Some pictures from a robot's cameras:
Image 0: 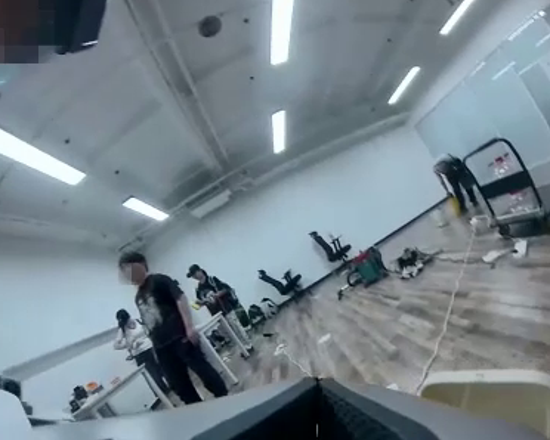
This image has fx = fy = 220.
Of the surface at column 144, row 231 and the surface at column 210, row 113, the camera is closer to the surface at column 210, row 113.
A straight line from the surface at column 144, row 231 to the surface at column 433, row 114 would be 25.8 ft long.
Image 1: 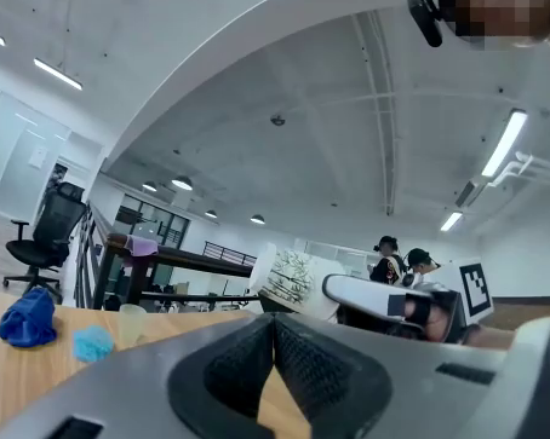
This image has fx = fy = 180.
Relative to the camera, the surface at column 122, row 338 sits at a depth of 1.2 ft.
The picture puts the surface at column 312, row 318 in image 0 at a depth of 9.7 ft.
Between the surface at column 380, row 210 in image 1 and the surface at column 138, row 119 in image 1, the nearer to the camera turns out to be the surface at column 138, row 119 in image 1.
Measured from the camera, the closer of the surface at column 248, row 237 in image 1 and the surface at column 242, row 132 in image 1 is the surface at column 242, row 132 in image 1.
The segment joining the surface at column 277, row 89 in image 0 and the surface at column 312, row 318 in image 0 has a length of 13.5 ft.
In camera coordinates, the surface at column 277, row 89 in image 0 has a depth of 13.6 ft.
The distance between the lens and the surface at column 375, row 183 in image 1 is 13.6 ft.
